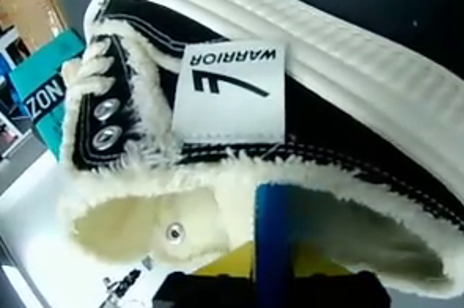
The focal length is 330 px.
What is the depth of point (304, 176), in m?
0.089
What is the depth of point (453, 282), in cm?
8.3
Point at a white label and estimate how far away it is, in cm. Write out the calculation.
Position in the image: (230, 90)
Edges: (177, 90), (284, 92)
Apparent size = √((284 − 177)² + (92 − 90)²) = 107 px
Actual size ≈ 3.5 cm
Depth = focal length × actual size / apparent size = 330 × 3.5 / 107 = 10.8 cm
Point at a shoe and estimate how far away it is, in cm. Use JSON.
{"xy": [394, 153], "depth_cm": 8.8}
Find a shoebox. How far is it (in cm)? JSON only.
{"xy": [36, 80], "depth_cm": 43.6}
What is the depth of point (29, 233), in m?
2.747
